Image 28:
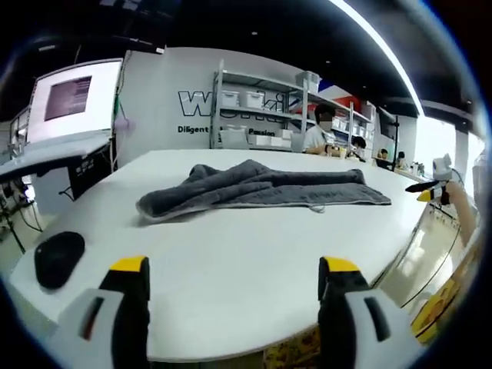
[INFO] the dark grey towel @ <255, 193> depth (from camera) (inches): 13
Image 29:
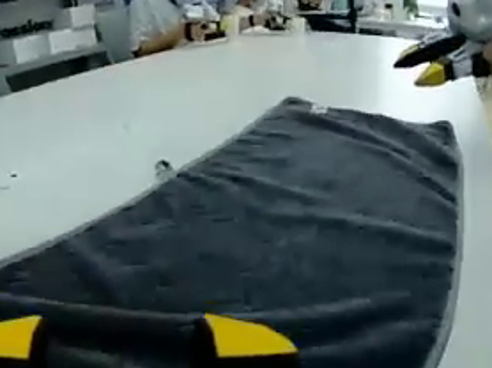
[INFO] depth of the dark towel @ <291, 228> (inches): 13
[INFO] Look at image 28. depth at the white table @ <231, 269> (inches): 6
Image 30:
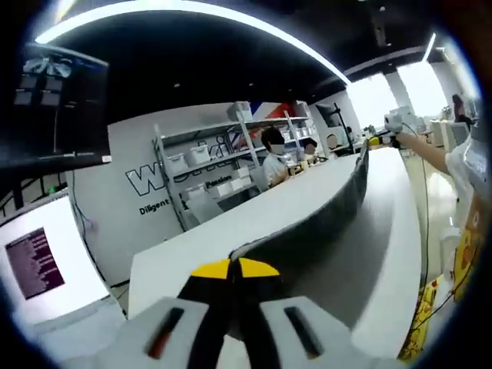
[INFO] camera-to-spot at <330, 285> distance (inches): 10
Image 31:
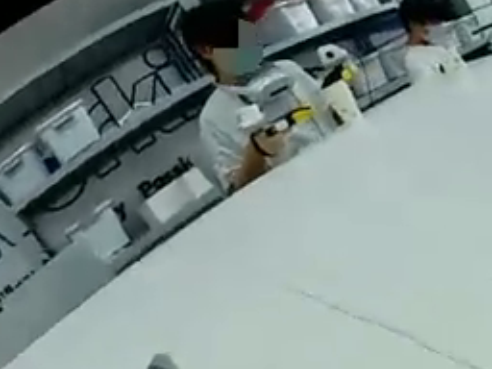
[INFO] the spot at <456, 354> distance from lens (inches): 6
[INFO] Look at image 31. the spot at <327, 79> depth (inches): 45
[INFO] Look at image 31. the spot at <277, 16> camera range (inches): 99
